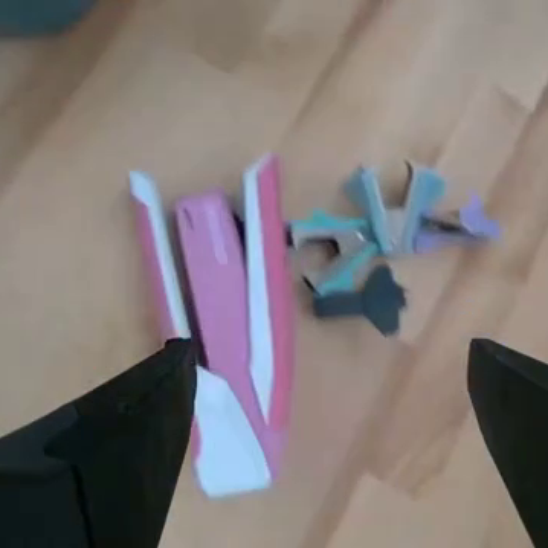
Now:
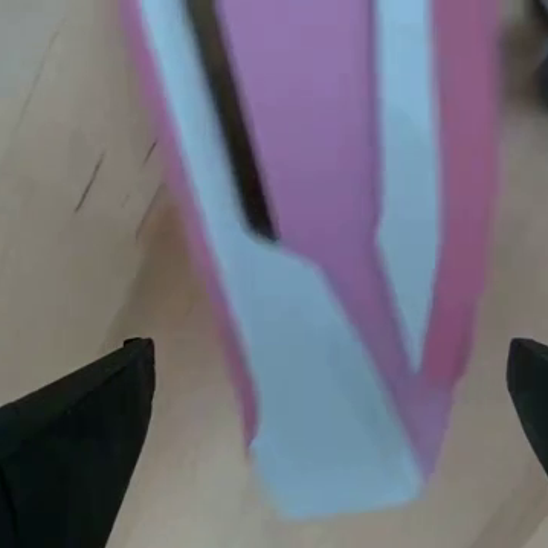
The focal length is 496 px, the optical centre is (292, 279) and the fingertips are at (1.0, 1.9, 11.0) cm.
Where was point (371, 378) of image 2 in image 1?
[249, 429]
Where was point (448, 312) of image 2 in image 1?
[278, 398]
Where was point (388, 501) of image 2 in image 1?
[257, 486]
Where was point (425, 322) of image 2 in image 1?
[269, 403]
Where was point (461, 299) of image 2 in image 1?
[282, 396]
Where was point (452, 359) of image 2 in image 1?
[281, 419]
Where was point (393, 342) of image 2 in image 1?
[257, 413]
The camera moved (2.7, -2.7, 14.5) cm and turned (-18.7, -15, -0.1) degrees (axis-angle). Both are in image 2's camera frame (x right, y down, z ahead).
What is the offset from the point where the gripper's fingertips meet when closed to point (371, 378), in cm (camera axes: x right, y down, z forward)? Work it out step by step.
Match in image 1: (249, 429)
Lens distortion: small
Without the rotation = (249, 429) rotated by (18.7, 15, 0.1) degrees = (380, 263)
Shift in y = 263 - 378 = -115 px
Pixels from centre = 263 - 279 = -16 px
Depth = (focal length * move down - pixels from centre * move ahead) / shift = (496 * (-2.7) - (-16) * 14.5) / (-115) = (-1339.2 - (-232)) / (-115) = -1107.2 / (-115) = 9.6 cm
Right of the camera = (x - centre x) * depth / focal length = (371 - 292) * 9.6 / 496 = 1.5 cm
Down from the camera = (y - centre y) * depth / focal length = (378 - 279) * 9.6 / 496 = 1.9 cm
Offset = (right, down, depth) - fingertips = (1.5, 1.9, 9.6) - (1.0, 1.9, 11.0) = (0.5, 0.0, -1.4) cm
Between the fingers? yes
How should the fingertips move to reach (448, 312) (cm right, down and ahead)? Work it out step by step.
Match in image 1: (278, 398)
Lens distortion: small
Without the rotation = (278, 398) rotated by (18.7, 15, 0.1) degrees = (410, 234)
Shift in y = 234 - 312 = -78 px
Pixels from centre = 234 - 279 = -45 px
Depth = (focal length * move down - pixels from centre * move ahead) / shift = (496 * (-2.7) - (-45) * 14.5) / (-78) = (-1339.2 - (-652.5)) / (-78) = -686.7 / (-78) = 8.8 cm
Right of the camera = (x - centre x) * depth / focal length = (448 - 292) * 8.8 / 496 = 2.8 cm
Down from the camera = (y - centre y) * depth / focal length = (312 - 279) * 8.8 / 496 = 0.6 cm
Offset = (right, down, depth) - fingertips = (2.8, 0.6, 8.8) - (1.0, 1.9, 11.0) = (1.8, -1.3, -2.2) cm
Between the fingers? no
